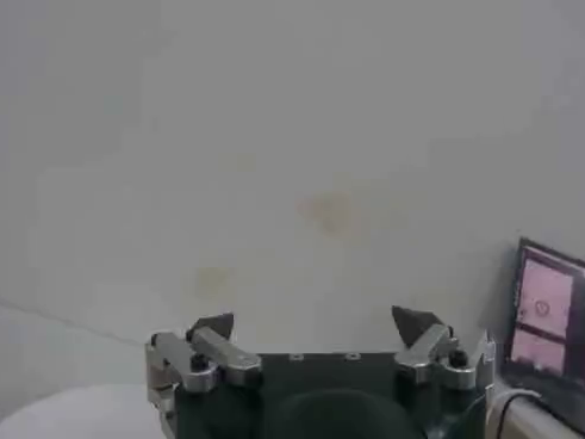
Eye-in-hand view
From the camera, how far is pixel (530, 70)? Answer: 29.0 inches
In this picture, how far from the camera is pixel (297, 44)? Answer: 26.5 inches
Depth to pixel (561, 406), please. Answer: 27.1 inches
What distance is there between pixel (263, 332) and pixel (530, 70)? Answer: 27.9 inches
